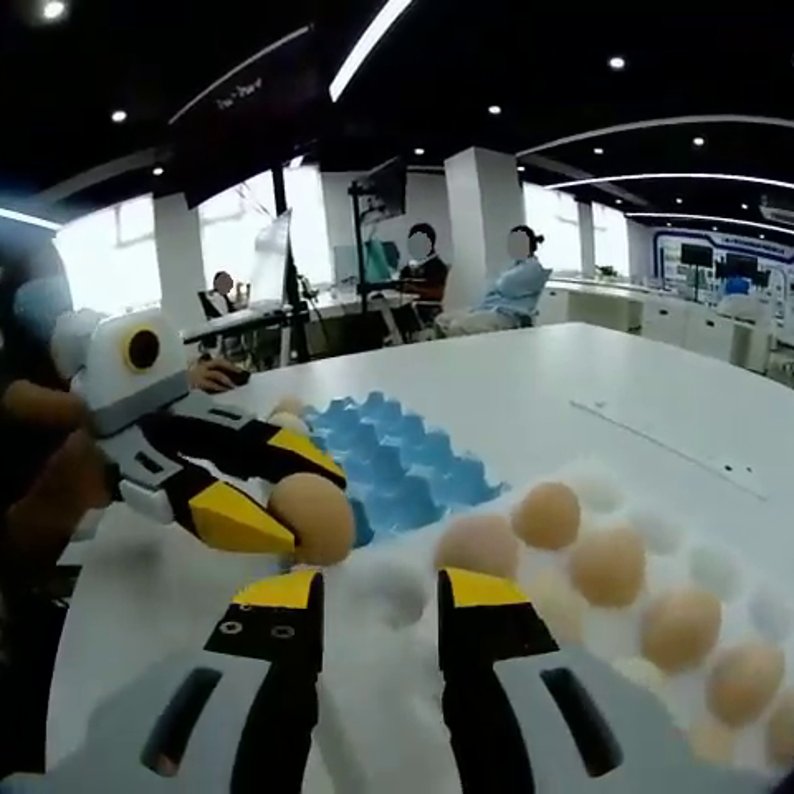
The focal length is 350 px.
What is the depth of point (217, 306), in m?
2.203
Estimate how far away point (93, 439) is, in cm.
15.4
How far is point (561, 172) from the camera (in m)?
4.370
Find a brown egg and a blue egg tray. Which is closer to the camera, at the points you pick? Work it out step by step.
Brown egg: at (305, 503), depth ≈ 14.3 cm
Blue egg tray: at (409, 478), depth ≈ 24.0 cm
Comparison: 14.3 < 24.0
Closer to the camera: brown egg
